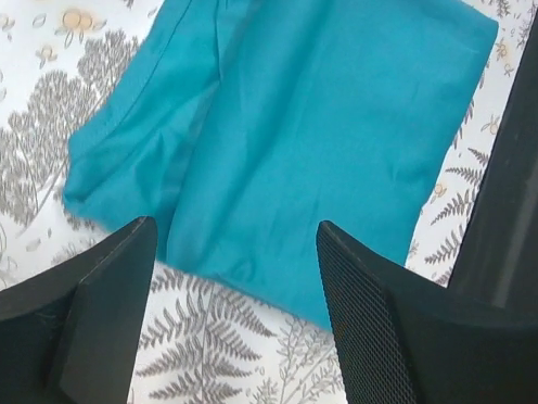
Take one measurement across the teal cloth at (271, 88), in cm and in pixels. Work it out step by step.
Actual size ≈ 21.2 cm
Opposite edges: (154, 25), (437, 178)
Apparent size = sqrt((437 - 154)^2 + (178 - 25)^2) = 322 px
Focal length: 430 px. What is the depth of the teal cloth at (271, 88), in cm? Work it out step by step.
Distance = focal length * actual size / apparent size = 430 * 21.2 / 322 = 28.3 cm
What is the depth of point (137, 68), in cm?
25.5
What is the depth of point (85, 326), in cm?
8.5
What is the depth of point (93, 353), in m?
0.090
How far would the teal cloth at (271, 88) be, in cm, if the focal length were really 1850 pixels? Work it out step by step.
Distance = focal length * actual size / apparent size = 1850 * 21.2 / 322 = 121.8 cm
